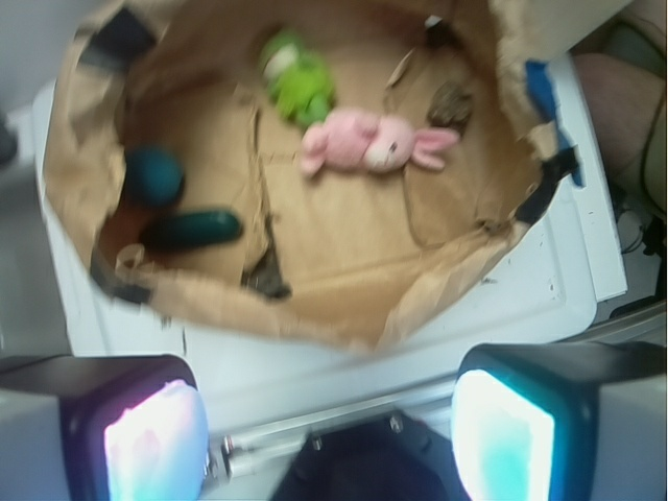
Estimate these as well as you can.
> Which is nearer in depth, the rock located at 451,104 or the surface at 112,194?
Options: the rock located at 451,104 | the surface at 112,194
the surface at 112,194
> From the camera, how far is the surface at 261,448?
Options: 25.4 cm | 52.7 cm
25.4 cm
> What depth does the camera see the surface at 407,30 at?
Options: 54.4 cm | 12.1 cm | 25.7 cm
25.7 cm
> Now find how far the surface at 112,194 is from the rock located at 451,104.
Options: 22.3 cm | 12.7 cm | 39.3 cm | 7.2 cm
22.3 cm
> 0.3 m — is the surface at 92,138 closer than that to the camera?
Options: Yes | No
Yes
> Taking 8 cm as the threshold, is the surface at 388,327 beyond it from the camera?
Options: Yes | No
Yes
